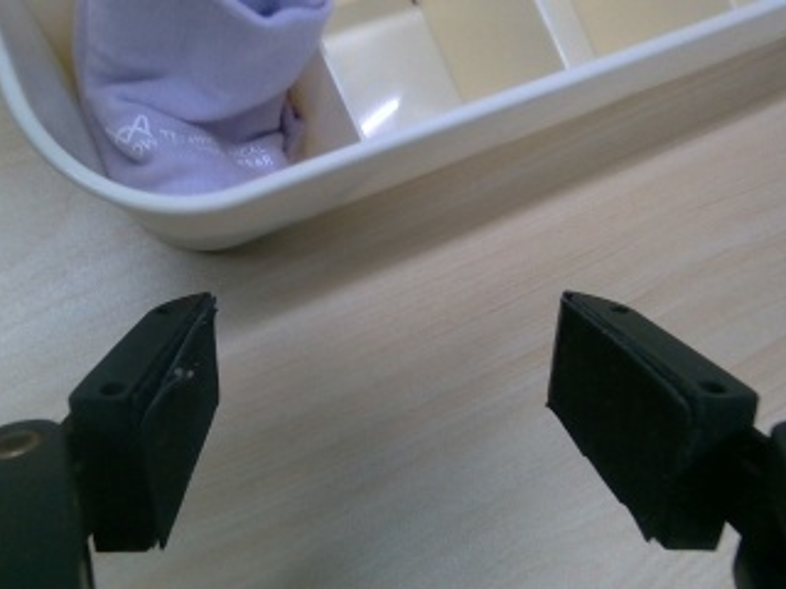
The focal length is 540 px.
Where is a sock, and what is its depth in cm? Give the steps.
Location: (182, 84)
Edges: (82, 96), (288, 96)
Span in pixels = 288 − 82 = 206 px
Real span ≈ 5.0 cm
Distance from the camera = focal length × real span / span in pixels = 540 × 5.0 / 206 = 13.1 cm
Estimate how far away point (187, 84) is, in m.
0.12
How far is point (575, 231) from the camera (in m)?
0.19
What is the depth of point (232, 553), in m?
0.15
